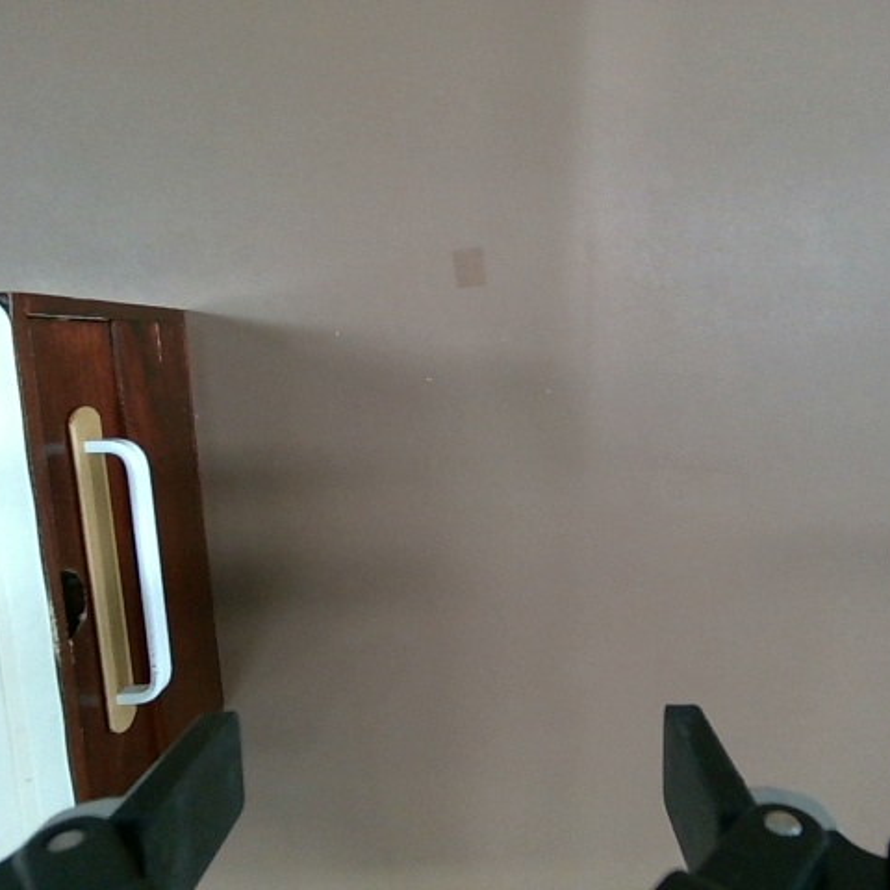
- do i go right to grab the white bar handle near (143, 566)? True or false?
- False.
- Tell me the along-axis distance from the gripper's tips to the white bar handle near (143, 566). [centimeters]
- Roughly 27.2 cm ahead of the tips.
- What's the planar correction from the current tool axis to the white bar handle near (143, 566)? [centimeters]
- It's 20.6 cm left and 6.1 cm down in the gripper's frame.
